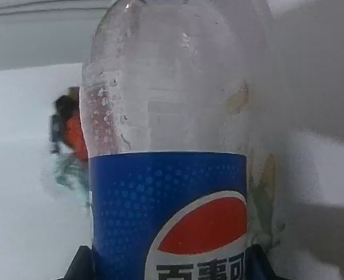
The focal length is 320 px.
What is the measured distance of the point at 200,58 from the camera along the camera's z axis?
0.127 meters

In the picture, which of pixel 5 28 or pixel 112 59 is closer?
pixel 112 59

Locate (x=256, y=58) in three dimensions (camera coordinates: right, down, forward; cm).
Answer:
(5.1, -5.0, 18.6)

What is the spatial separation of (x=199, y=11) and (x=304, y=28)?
2.12 inches

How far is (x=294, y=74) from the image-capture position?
0.513ft

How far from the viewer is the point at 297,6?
0.480 feet

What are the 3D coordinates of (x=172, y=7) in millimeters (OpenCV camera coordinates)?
(0, -60, 136)

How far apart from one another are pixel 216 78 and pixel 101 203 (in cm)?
6.5

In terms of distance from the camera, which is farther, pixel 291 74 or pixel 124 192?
pixel 291 74

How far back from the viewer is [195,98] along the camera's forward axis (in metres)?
0.121

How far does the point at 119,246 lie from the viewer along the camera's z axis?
104 millimetres

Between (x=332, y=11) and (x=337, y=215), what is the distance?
0.310 feet

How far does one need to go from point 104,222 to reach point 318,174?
0.339ft

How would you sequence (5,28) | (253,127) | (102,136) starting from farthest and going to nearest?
(5,28)
(253,127)
(102,136)

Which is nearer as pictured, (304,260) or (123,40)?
(123,40)

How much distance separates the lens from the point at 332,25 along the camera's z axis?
0.127 meters

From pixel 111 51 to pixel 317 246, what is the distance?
0.444 ft

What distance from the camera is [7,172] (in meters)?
1.417

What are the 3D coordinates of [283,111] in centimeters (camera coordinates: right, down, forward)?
(6.1, -1.6, 16.8)

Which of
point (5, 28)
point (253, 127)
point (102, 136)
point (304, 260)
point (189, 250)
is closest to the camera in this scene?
point (189, 250)

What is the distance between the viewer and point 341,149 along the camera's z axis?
131 millimetres

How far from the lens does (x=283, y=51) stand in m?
0.162
